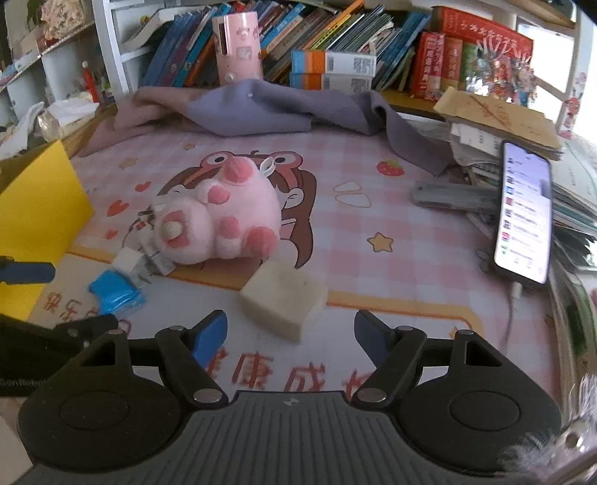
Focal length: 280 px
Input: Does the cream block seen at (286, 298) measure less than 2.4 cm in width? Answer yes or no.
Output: no
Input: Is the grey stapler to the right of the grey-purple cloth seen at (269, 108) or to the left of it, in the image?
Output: right
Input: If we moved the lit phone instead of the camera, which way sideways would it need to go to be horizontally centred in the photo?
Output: left
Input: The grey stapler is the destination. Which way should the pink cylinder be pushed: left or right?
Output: right
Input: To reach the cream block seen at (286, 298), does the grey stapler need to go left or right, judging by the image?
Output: left
